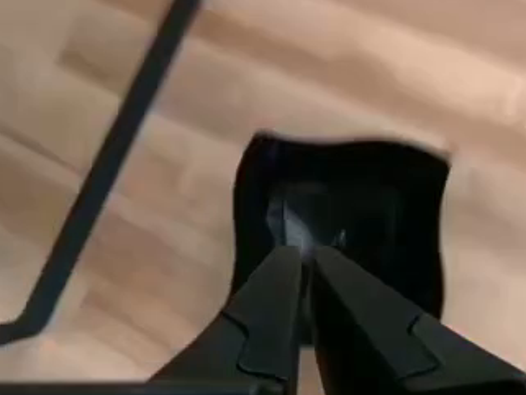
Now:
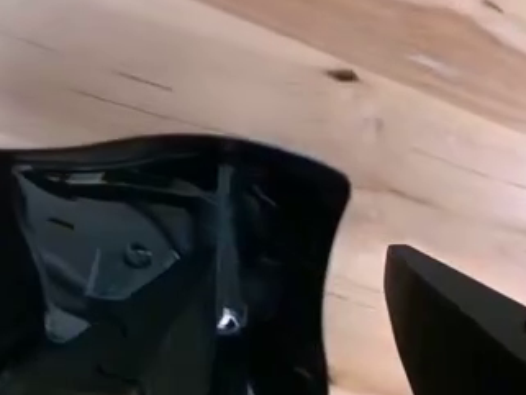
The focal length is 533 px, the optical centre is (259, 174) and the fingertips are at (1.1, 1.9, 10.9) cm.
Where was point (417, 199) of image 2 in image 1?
[505, 221]
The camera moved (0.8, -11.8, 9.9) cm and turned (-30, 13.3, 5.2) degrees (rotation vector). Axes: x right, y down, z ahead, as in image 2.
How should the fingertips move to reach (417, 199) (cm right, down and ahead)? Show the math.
Same point in image 1: (505, 221)
Lens distortion: small
With the camera's turn undone = (505, 221) rotated by (30, -13.3, -5.2) degrees = (372, -86)
Shift in y = -86 − 199 = -285 px
Pixels from centre = -86 − 174 = -260 px
Depth = (focal length × move down − pixels from centre × move ahead) / shift = (533 × (-11.8) − (-260) × 9.9) / (-285) = (-6289.4 − (-2574)) / (-285) = -3715.4 / (-285) = 13.0 cm
Right of the camera = (x − centre x) × depth / focal length = (417 − 259) × 13.0 / 533 = 3.9 cm
Down from the camera = (y − centre y) × depth / focal length = (199 − 174) × 13.0 / 533 = 0.6 cm
Offset = (right, down, depth) − fingertips = (3.9, 0.6, 13.0) − (1.1, 1.9, 10.9) = (2.8, -1.3, 2.1) cm
Is that point where the fingertips would close? no
